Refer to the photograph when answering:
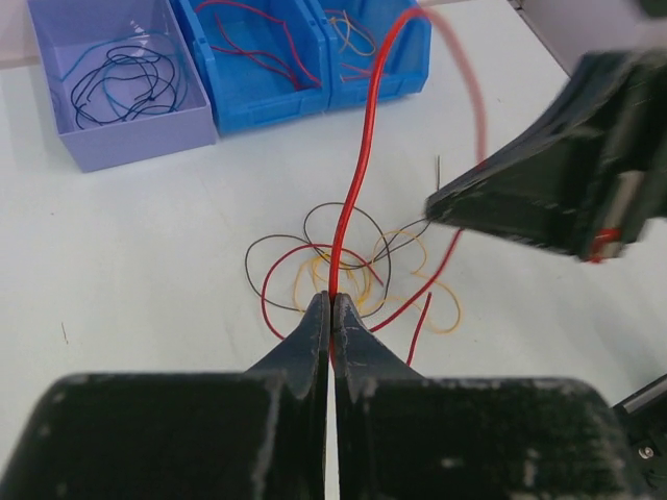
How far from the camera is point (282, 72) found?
614 millimetres

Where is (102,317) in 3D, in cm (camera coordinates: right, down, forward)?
(-25.2, 6.9, 43.4)

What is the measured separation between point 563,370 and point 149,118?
579 millimetres

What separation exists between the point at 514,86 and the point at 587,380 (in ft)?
1.60

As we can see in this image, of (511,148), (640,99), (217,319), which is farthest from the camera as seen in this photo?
(217,319)

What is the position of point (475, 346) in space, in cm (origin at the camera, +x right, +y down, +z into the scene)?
(16.8, 11.3, 49.1)

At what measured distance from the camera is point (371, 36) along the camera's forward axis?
67.4 centimetres

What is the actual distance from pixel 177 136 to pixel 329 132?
8.18 inches

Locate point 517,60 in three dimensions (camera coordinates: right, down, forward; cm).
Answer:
(32.5, -34.7, 72.8)

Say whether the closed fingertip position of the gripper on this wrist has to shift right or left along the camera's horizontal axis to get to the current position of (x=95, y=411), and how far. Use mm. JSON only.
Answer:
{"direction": "left", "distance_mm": 18}

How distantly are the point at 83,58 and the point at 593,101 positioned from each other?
63.9cm

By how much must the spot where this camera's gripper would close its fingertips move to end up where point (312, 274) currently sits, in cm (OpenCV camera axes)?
(-2.8, 0.8, 34.5)

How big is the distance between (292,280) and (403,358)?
6.27 inches

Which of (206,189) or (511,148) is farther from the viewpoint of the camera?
(206,189)

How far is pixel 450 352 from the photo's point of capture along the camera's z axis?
1.583ft

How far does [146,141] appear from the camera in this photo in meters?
0.49

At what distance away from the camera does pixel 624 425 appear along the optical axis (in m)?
0.47

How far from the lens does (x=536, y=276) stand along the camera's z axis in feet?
1.79

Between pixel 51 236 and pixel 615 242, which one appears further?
pixel 51 236

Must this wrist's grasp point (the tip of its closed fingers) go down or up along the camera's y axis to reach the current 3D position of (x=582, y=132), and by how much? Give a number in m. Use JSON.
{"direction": "up", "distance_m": 0.077}

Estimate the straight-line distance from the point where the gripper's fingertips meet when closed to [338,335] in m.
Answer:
0.04

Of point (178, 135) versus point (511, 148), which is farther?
point (178, 135)

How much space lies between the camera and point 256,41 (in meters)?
0.63

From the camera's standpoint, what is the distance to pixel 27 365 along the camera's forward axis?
40.4 centimetres

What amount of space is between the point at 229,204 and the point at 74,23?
0.34 m

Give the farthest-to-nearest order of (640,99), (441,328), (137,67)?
(137,67) → (441,328) → (640,99)

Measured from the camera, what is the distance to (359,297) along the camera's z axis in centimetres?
49.1
